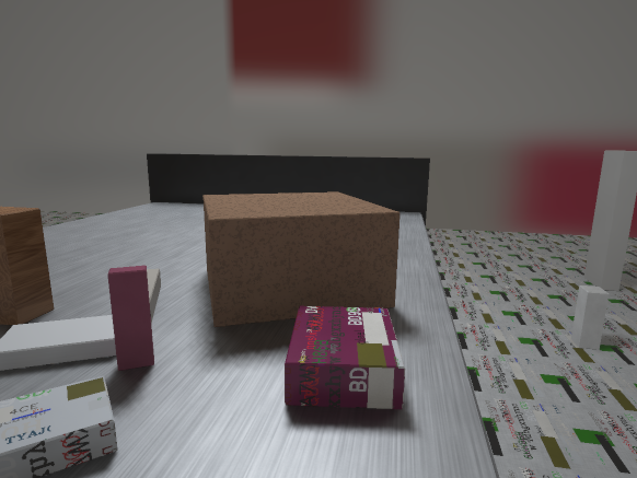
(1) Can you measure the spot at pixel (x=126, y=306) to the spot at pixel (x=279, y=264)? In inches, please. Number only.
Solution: 4
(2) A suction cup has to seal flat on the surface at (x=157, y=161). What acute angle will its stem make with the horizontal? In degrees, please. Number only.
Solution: 0
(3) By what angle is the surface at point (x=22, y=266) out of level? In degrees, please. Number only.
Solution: 90
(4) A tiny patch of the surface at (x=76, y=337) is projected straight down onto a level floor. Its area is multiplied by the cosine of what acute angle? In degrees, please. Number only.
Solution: 1
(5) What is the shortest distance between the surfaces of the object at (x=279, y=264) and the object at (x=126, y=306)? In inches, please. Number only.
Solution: 2
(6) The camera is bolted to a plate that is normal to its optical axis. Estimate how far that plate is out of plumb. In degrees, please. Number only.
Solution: 13
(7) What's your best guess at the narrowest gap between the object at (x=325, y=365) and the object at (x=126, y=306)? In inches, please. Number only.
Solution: 3
